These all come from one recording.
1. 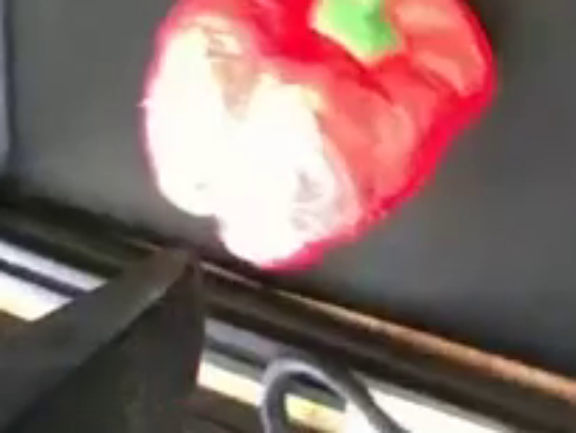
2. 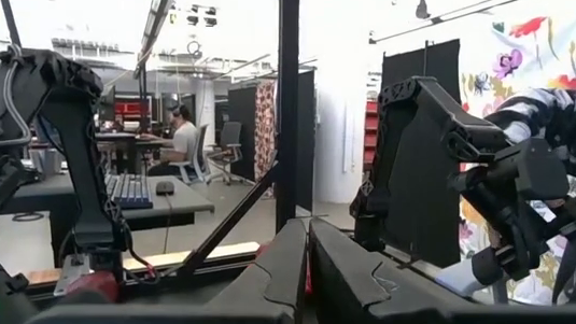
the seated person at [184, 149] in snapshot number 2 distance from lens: 4141 mm
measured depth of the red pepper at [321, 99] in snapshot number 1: 180 mm
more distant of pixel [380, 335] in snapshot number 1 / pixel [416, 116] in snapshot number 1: pixel [380, 335] in snapshot number 1
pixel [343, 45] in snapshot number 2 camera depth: 4544 mm
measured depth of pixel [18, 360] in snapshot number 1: 79 mm
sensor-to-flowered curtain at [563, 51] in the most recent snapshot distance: 1788 mm
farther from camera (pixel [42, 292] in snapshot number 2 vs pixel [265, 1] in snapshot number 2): pixel [265, 1] in snapshot number 2
